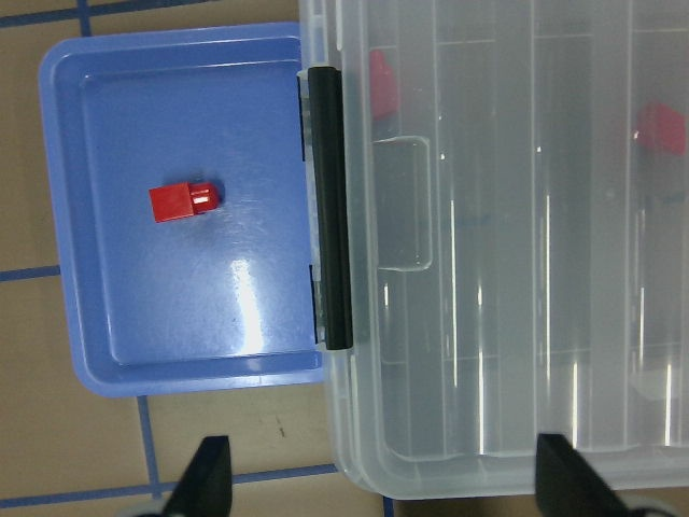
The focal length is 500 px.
From the lens, the spot at pixel <306, 44> is about 31 centimeters away.
The distance from the camera to the spot at pixel <23, 212> is 48 centimeters.
The estimated depth of the spot at pixel <315, 105> from the camera is 31 centimeters.
Of the spot at pixel <352, 476> and the spot at pixel <306, 476>, the one in front from the camera's view is the spot at pixel <352, 476>.
From the viewpoint of this photo, the spot at pixel <353, 401> is 33 centimeters away.
